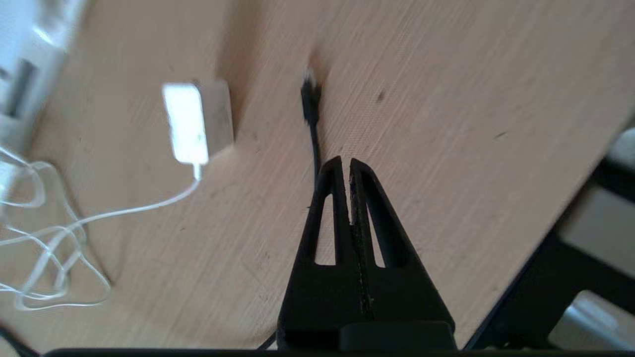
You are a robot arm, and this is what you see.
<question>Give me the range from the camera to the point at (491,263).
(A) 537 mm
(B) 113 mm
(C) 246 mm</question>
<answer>C</answer>
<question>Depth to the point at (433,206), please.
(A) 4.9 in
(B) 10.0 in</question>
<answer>B</answer>
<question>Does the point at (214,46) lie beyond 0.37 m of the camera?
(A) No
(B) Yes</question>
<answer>A</answer>
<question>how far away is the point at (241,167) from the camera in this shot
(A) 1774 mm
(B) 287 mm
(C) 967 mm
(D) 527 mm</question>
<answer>B</answer>
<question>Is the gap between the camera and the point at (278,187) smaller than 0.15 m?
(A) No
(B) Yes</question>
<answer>A</answer>
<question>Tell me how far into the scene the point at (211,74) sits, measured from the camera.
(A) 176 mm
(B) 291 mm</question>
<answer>B</answer>
